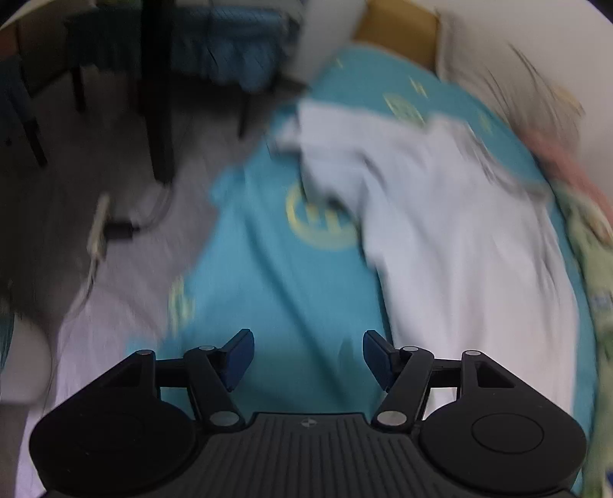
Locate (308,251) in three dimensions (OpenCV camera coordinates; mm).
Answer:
(-1, -11, 217)

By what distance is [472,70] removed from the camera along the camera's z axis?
56.1 cm

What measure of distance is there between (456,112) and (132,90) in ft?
3.536

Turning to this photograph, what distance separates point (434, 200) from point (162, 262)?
55.1cm

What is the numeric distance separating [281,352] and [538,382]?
10.71 inches

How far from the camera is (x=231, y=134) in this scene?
0.798m

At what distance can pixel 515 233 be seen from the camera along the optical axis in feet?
0.982

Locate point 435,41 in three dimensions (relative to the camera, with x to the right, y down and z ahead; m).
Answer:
(0.370, -0.657, 0.581)

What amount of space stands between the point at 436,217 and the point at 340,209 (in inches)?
3.82

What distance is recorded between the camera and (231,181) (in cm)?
25.2

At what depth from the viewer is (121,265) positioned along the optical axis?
0.541m

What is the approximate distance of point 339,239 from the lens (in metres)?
0.231

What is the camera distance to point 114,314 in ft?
1.623

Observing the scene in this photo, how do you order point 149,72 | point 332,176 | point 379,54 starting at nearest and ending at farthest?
point 332,176 → point 149,72 → point 379,54

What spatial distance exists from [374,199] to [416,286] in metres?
0.086

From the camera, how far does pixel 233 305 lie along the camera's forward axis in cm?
19.2

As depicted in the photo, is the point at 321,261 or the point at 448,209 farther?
the point at 448,209

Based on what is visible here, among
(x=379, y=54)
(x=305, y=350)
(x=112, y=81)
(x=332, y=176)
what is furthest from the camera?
(x=112, y=81)

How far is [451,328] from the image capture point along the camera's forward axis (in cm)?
20.5

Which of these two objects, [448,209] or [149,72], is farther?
[149,72]

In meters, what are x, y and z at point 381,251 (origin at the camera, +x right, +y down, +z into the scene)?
(0.057, -0.011, 0.223)

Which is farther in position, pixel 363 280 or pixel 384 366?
pixel 363 280

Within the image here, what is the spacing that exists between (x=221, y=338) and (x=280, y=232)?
0.089 m
